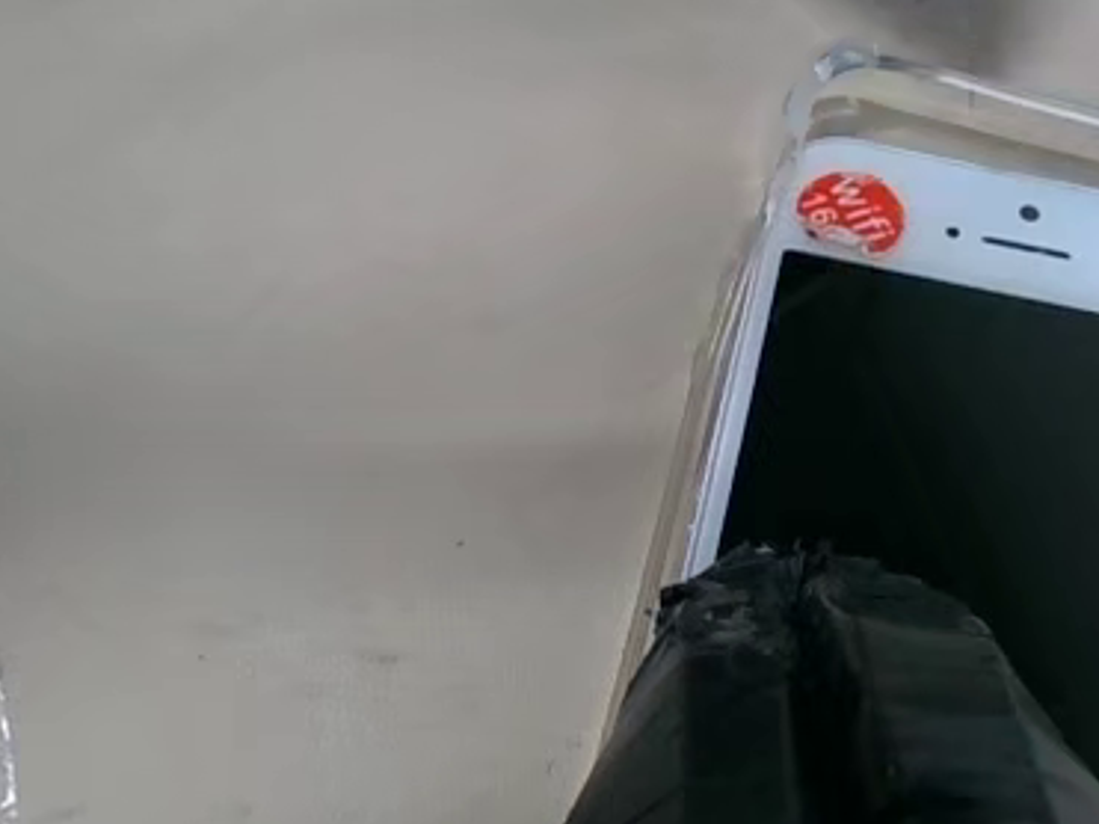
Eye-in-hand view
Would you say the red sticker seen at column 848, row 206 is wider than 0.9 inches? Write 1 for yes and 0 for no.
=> 0
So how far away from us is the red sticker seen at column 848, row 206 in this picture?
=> 4.7 inches
